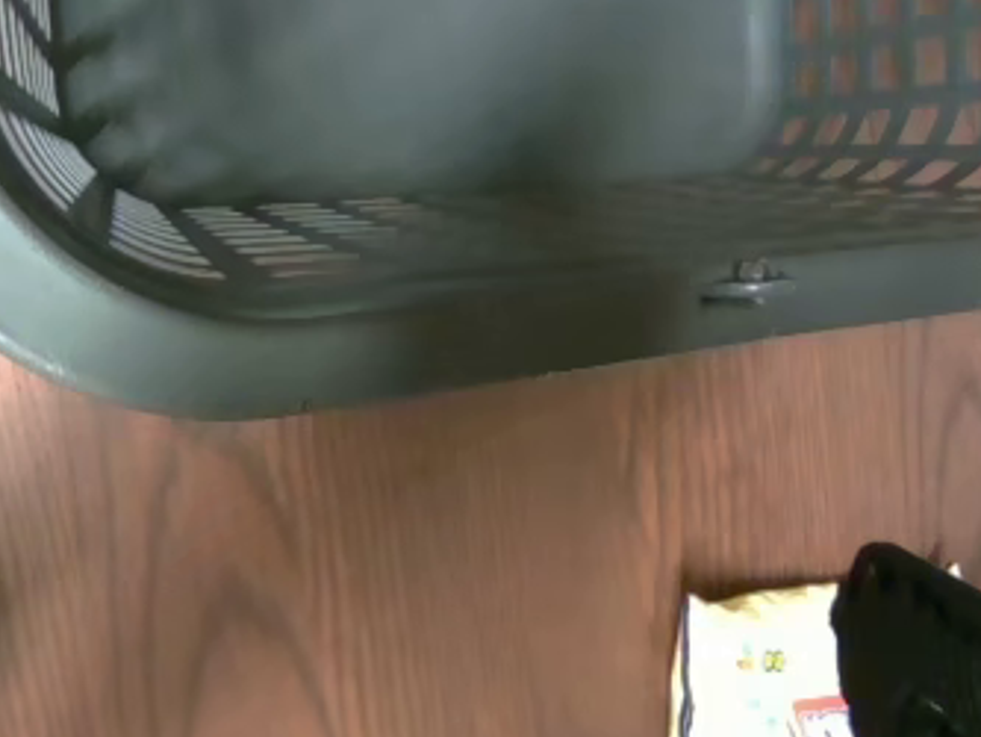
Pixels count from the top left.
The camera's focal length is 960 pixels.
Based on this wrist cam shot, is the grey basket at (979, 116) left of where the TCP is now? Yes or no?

no

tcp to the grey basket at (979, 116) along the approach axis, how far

about 31.1 centimeters

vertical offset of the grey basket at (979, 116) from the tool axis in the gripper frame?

down 4.6 centimeters

